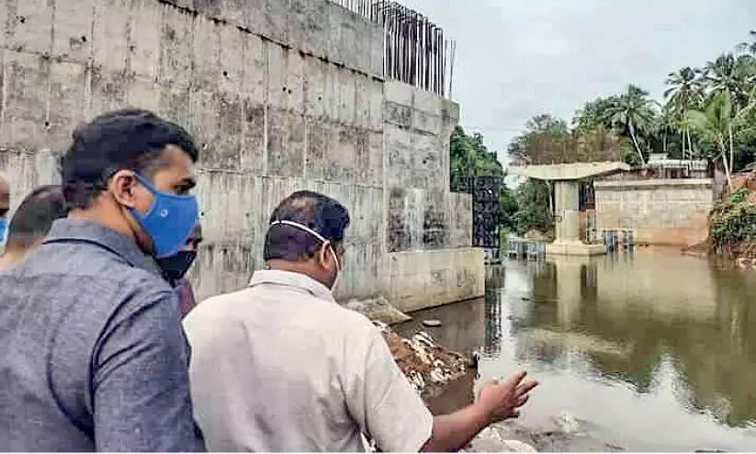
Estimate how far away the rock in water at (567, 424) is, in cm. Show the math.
Edges: (555, 422), (578, 422)
Real span ≈ 23.0 cm
Apparent span = 578 - 555 = 23 px
Focal length ≈ 600 px
Depth = focal length * real span / apparent span = 600 * 23.0 / 23 = 600.0 cm
